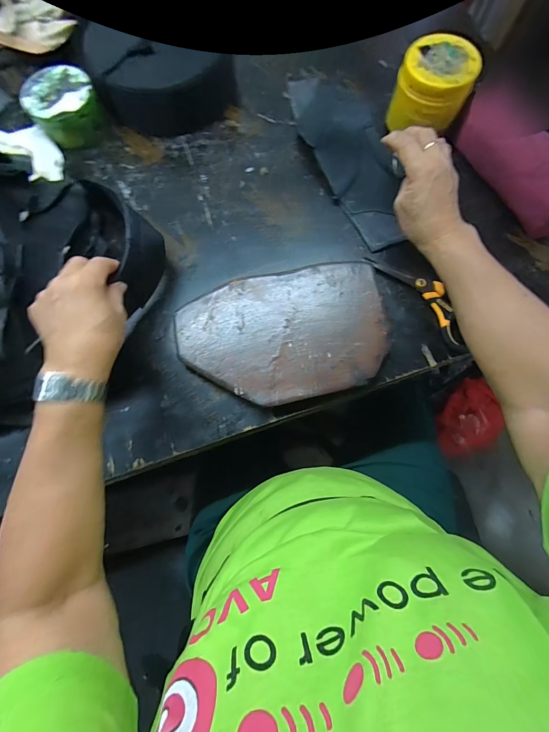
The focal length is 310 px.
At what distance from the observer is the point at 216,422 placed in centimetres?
39.1

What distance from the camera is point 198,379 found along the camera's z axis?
0.41 meters

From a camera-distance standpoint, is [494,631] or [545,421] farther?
[545,421]

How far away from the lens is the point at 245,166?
1.582ft

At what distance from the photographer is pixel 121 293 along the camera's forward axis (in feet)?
1.12

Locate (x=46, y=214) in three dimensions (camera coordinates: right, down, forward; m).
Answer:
(-0.303, -0.202, 0.410)

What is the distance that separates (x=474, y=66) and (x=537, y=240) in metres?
0.24

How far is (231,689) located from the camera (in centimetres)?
18.4

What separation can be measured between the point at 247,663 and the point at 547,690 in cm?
15.7

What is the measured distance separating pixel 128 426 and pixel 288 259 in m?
0.32

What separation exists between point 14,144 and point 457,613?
770 millimetres

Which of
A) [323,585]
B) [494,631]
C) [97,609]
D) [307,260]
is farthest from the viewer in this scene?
[307,260]

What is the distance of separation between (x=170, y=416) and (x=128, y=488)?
2.696ft

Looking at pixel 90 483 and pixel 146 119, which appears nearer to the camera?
pixel 90 483

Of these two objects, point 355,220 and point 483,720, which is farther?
point 355,220

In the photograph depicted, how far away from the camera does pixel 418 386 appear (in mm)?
636

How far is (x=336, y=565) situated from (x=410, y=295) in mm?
341

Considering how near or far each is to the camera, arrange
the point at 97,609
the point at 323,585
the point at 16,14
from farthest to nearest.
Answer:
1. the point at 16,14
2. the point at 97,609
3. the point at 323,585

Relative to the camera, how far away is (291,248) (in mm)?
451

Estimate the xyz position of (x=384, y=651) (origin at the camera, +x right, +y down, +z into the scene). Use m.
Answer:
(0.064, 0.166, 0.178)

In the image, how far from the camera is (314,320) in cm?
39.7

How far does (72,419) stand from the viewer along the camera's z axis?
27.1 centimetres

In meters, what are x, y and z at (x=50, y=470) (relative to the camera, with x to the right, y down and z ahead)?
(-0.191, 0.089, 0.263)
